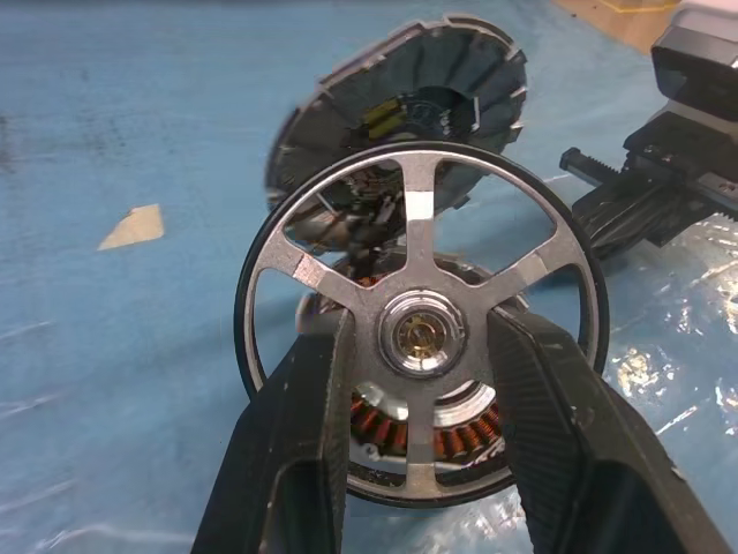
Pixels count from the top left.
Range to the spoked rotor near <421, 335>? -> approx. 3.7 inches
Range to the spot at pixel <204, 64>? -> approx. 12.9 inches
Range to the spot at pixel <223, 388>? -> approx. 6.7 inches
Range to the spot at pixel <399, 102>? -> approx. 5.2 inches
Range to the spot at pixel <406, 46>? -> approx. 4.5 inches
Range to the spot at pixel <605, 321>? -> approx. 3.8 inches
